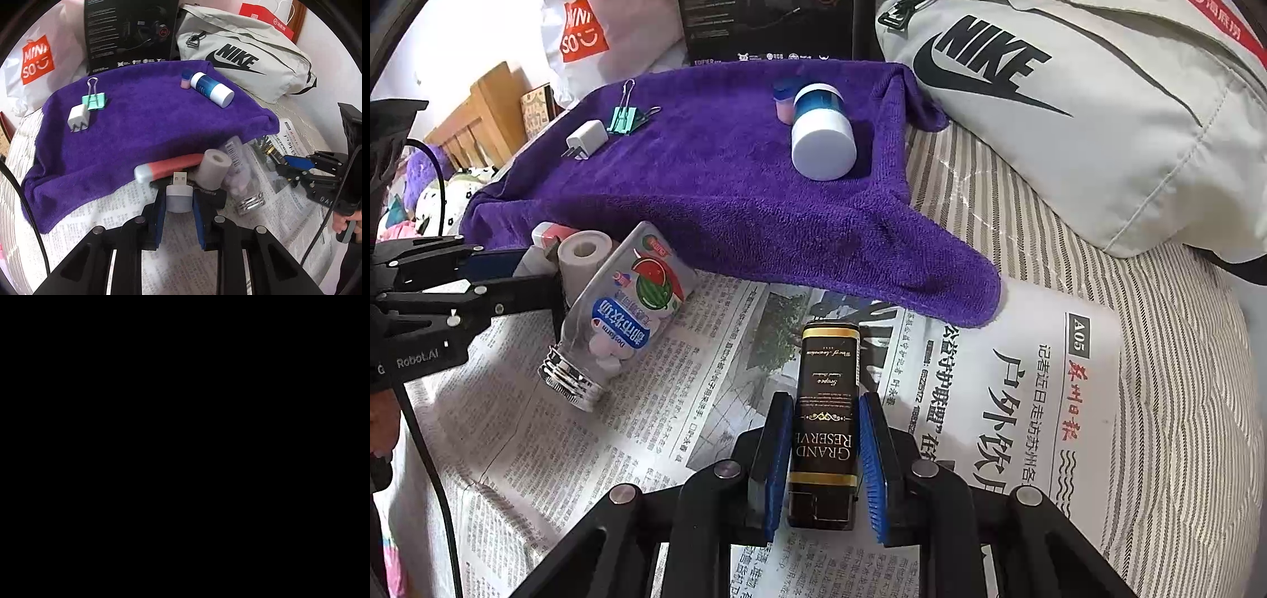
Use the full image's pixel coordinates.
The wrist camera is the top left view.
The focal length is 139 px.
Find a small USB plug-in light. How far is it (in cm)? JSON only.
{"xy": [179, 195], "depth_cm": 10.8}
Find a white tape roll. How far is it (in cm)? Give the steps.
Location: (212, 171)
Edge pixels: (203, 188), (221, 151)
Size in the image = √((221 − 203)² + (188 − 151)²) = 41 px
Actual size ≈ 4.0 cm
Depth = focal length × actual size / size in the image = 139 × 4.0 / 41 = 13.6 cm
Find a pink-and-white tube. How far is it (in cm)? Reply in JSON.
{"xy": [167, 169], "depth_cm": 12.6}
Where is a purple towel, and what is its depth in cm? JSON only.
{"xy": [147, 118], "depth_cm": 18.3}
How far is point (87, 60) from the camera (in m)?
0.214
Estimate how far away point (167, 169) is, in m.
0.126
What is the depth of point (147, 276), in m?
0.089
